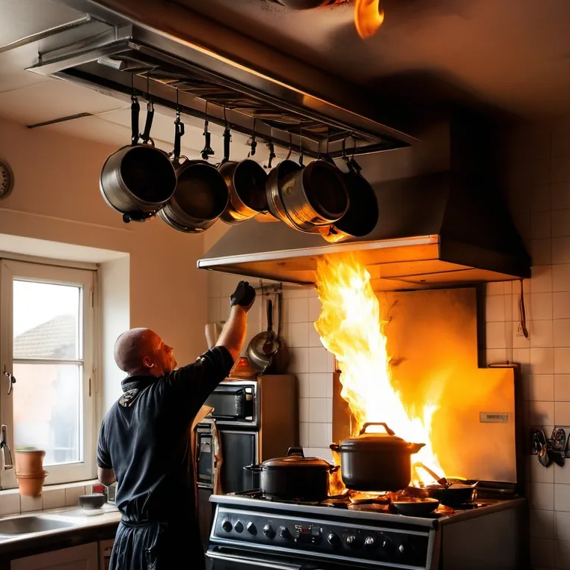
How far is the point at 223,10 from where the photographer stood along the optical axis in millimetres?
2598

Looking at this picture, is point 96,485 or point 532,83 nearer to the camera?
point 532,83

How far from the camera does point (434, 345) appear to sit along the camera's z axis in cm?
403

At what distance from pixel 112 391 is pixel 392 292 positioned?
1626 millimetres

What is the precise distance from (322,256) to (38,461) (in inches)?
67.7

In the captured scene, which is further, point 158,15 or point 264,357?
point 264,357

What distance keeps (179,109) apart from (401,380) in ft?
6.43

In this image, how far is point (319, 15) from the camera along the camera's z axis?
2615mm

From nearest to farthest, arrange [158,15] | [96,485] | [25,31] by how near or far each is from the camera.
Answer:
[158,15] < [25,31] < [96,485]

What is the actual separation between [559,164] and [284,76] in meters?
1.64

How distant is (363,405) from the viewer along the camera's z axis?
13.3 feet

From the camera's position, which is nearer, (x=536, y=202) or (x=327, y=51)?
(x=327, y=51)

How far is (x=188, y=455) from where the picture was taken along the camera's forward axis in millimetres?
3143

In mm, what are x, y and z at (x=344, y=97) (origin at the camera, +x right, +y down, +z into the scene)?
(217, -683, 3082)

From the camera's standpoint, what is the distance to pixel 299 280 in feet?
13.8

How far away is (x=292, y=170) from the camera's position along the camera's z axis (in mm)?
2911

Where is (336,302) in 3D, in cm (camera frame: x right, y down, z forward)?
(24, 8, 398)

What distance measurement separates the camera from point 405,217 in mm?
3339

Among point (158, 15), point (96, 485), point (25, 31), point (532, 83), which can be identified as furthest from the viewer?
point (96, 485)

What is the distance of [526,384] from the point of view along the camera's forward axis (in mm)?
3803

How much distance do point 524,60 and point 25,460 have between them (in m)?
2.84

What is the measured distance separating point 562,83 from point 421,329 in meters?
1.33

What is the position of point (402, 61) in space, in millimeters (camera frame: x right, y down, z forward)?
(425, -805, 3046)
